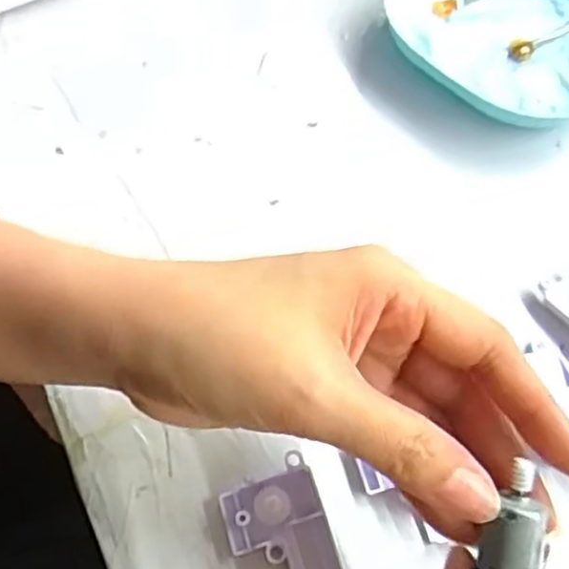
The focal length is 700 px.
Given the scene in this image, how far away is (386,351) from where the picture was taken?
0.722ft

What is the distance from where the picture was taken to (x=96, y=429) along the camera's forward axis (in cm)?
27.8

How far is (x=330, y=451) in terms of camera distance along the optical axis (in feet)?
0.910

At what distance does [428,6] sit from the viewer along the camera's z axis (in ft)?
1.234

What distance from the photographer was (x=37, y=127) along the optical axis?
33.3cm

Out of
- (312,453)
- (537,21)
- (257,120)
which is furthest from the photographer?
(537,21)

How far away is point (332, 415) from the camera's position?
188mm

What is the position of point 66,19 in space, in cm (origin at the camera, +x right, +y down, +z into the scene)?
(-11.6, -14.1, 36.3)

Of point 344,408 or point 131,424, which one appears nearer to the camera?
point 344,408

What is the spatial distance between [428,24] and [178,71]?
0.451 ft

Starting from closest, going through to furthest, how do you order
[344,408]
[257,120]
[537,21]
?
[344,408], [257,120], [537,21]

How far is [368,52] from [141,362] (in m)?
0.241

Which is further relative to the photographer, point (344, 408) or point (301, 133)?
point (301, 133)

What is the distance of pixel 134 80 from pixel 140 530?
8.36 inches

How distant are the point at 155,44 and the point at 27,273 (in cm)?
18.9

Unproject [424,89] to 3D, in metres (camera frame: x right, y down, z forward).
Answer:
(0.073, -0.101, 0.359)

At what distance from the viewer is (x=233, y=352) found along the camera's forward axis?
188 millimetres

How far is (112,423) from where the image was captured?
0.279 meters

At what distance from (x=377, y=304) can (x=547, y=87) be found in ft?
0.715

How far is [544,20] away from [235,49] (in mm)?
176

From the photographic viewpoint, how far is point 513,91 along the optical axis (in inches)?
14.05

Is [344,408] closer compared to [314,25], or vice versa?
[344,408]

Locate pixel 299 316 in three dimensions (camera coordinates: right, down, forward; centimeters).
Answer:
(0.4, 0.9, 19.5)
